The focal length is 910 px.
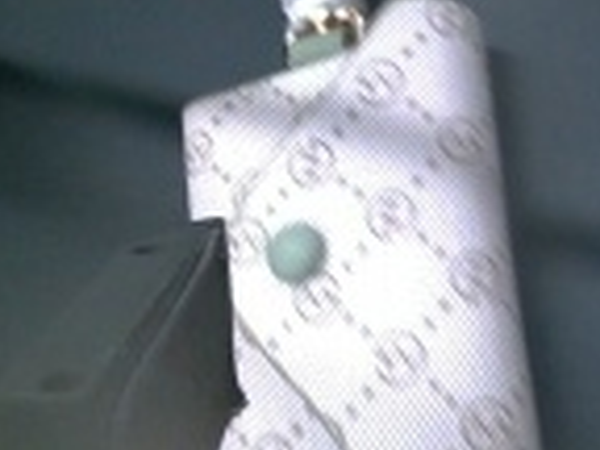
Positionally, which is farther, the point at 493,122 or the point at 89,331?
the point at 493,122

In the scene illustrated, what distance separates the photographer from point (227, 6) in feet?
0.69

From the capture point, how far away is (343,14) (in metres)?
0.19

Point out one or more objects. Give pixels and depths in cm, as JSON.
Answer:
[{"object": "key pouch", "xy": [381, 322], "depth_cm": 15.9}]

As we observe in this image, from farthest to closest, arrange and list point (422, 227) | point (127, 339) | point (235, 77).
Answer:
point (235, 77) → point (422, 227) → point (127, 339)

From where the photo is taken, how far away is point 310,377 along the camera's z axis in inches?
6.39

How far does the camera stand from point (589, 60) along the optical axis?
16.5 cm

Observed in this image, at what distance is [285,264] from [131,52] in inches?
3.19

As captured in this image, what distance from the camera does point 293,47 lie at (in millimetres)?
196

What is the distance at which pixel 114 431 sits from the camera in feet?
0.23

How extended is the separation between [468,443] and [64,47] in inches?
5.66

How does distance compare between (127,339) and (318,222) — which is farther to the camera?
(318,222)

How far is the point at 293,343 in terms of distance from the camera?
0.542 feet

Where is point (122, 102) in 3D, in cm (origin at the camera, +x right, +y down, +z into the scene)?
(-4.0, -2.9, 22.1)

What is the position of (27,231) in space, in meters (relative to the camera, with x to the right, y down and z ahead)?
(-0.063, 0.001, 0.226)

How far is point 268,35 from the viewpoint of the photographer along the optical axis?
20.4cm

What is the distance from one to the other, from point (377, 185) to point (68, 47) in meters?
0.10

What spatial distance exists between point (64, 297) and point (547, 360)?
11.3cm
